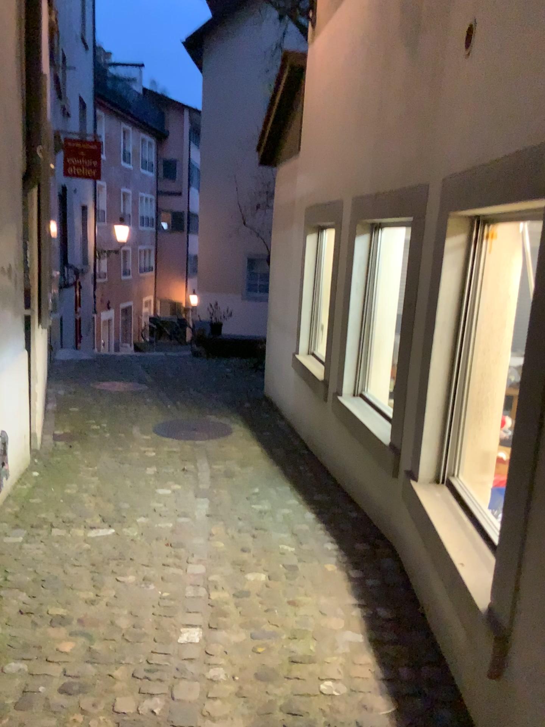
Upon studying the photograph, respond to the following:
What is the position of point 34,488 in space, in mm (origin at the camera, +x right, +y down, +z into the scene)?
(-1412, 790, 3543)

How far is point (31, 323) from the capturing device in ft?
12.8

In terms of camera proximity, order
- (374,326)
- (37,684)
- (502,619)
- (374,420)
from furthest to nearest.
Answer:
(374,326) > (374,420) > (37,684) > (502,619)

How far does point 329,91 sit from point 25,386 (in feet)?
10.1

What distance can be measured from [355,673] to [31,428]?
2843mm

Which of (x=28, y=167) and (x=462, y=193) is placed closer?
(x=462, y=193)

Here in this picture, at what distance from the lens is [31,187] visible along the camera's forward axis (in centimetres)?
379

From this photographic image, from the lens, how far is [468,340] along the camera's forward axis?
2.56m

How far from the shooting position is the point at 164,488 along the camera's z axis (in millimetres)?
3701

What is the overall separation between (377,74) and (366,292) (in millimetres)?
1301

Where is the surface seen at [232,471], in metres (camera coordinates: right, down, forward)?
(-0.27, 0.79, 4.09)

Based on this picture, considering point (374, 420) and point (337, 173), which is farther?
point (337, 173)

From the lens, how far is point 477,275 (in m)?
2.51

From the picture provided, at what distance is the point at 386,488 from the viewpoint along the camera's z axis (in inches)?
122

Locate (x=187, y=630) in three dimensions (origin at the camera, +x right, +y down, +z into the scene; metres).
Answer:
(-0.31, 1.02, 2.22)

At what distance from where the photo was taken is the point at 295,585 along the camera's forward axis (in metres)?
2.56

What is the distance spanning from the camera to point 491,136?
6.36 feet

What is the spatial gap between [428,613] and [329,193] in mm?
3057

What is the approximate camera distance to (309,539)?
3029 millimetres

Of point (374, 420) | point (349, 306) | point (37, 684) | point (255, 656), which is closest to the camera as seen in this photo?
point (37, 684)

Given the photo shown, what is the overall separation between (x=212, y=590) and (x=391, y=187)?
7.14 ft

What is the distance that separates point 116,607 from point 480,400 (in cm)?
171
